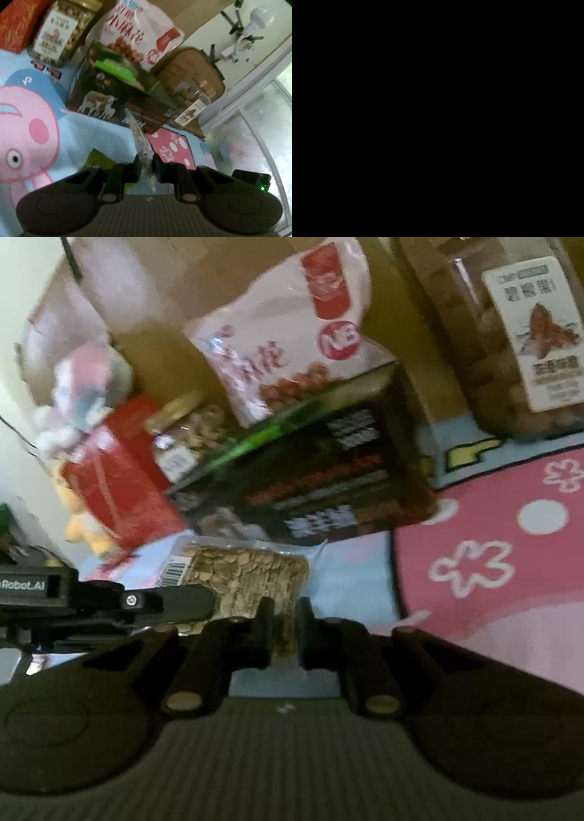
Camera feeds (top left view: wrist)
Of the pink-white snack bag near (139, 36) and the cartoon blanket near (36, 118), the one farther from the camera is the pink-white snack bag.
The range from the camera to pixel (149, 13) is nine inches.
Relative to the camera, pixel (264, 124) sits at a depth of nineteen inches.
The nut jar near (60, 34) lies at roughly six inches from the camera.
